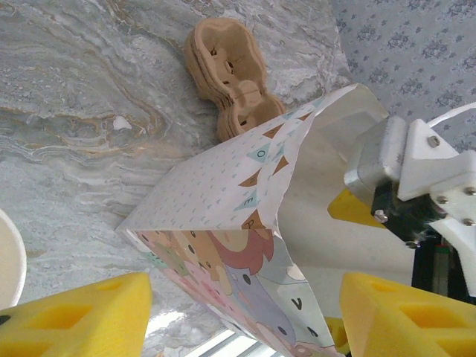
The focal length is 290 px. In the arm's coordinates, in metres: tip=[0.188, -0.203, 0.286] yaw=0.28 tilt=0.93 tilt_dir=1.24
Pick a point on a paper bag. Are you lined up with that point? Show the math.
Paper bag: pixel (205, 224)
Spot straight below the gripper: (86, 269)
Gap right in the image ~ 0.023 m
Gap up in the image ~ 0.029 m
Image right, in the arm's axes = (cos(yaw), sin(yaw)) = (cos(0.28), sin(0.28)) = (0.961, 0.276)
Image up, in the arm's axes = (-sin(yaw), cos(yaw)) = (-0.276, 0.961)
Move = gap right * image right + gap up * image up = 0.023 * (0.961, 0.276) + 0.029 * (-0.276, 0.961) = (0.014, 0.034) m
Goal = tip + move = (0.188, -0.203) + (0.014, 0.034) = (0.202, -0.169) m
Length of the move = sqrt(0.014**2 + 0.034**2) = 0.037 m
Lined up (within 0.02 m)? 0.037 >= 0.02, so no
